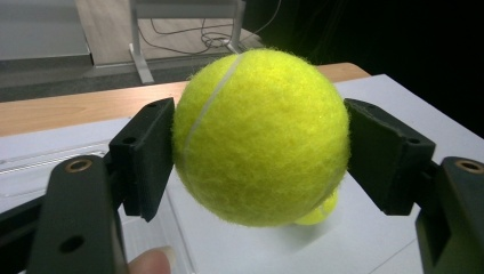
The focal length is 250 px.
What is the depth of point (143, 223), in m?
0.241
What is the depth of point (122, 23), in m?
2.100
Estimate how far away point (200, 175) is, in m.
0.088
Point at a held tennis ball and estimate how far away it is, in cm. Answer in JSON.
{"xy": [260, 137], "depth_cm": 7.9}
